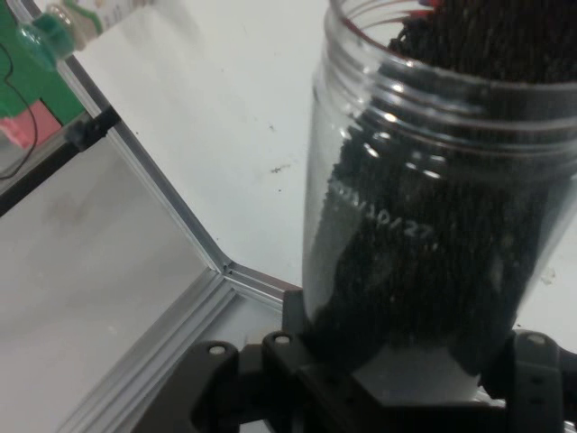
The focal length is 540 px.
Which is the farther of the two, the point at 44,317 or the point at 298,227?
the point at 44,317

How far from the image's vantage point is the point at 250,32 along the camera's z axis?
39.5 cm

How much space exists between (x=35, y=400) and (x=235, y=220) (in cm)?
73.0

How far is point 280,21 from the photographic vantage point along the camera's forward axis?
36.4 cm

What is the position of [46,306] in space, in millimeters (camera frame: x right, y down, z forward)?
(-626, 232, 1422)

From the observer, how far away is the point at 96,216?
68.38 inches

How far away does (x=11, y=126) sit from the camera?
8.373 feet

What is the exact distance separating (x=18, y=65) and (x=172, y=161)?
213.1 cm

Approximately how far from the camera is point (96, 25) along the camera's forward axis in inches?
16.31

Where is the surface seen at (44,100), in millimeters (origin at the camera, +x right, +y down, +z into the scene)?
(-1144, -544, 2580)

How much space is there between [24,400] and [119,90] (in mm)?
818

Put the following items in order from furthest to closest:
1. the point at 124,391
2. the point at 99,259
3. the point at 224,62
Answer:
the point at 99,259, the point at 124,391, the point at 224,62

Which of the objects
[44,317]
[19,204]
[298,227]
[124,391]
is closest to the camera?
[298,227]

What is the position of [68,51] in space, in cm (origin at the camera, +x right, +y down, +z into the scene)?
(-16.5, -12.4, 41.4)

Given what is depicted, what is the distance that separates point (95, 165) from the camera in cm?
210.2

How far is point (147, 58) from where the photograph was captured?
1.741ft

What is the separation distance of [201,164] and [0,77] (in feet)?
6.935

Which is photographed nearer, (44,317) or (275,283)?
(275,283)

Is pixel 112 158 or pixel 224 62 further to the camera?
pixel 112 158

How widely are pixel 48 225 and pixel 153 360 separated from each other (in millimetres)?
1026

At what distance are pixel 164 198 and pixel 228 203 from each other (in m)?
0.350

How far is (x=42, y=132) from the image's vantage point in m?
2.605

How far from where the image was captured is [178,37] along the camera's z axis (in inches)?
18.28
